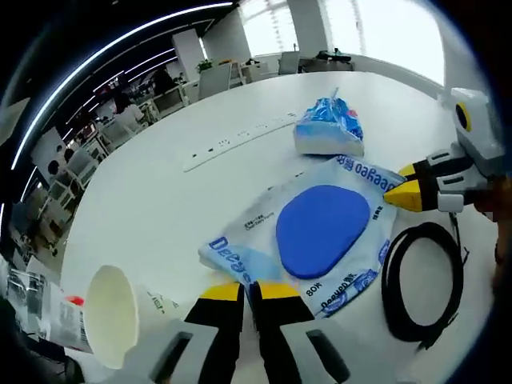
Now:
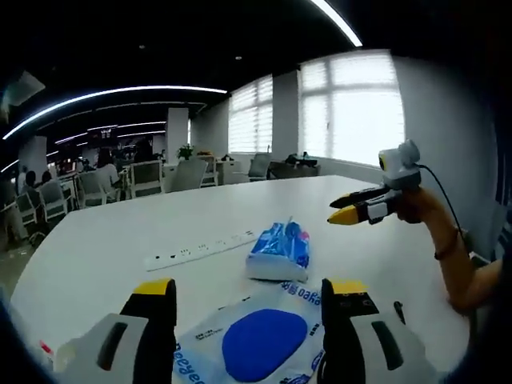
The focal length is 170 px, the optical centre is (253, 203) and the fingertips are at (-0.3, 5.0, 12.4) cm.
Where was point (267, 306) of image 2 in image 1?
[323, 181]
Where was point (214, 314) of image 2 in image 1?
[264, 196]
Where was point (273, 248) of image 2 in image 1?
[324, 116]
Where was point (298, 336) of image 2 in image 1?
[360, 219]
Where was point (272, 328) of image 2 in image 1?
[332, 207]
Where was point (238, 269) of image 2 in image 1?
[284, 147]
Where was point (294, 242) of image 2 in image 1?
[343, 116]
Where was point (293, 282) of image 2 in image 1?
[348, 156]
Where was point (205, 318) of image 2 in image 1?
[253, 201]
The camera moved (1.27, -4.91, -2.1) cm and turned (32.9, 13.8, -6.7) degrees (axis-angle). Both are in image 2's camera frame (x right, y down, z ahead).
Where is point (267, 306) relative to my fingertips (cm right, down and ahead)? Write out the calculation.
In image 1: (323, 181)
Lens distortion: too large to triangulate
Estimated depth ≈ 19.6 cm
Right of the camera ≈ 1.9 cm
Down from the camera ≈ 13.7 cm
Offset = (right, down, depth) − fingertips = (1.9, 13.7, 19.6) − (-0.3, 5.0, 12.4) = (2.2, 8.7, 7.2) cm
Between the fingers? no
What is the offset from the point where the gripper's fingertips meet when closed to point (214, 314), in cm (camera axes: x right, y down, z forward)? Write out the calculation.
In image 1: (264, 196)
Lens distortion: too large to triangulate
Estimated depth ≈ 17.6 cm
Right of the camera ≈ -4.9 cm
Down from the camera ≈ 14.0 cm
Offset = (right, down, depth) − fingertips = (-4.9, 14.0, 17.6) − (-0.3, 5.0, 12.4) = (-4.6, 9.0, 5.2) cm
Between the fingers? no
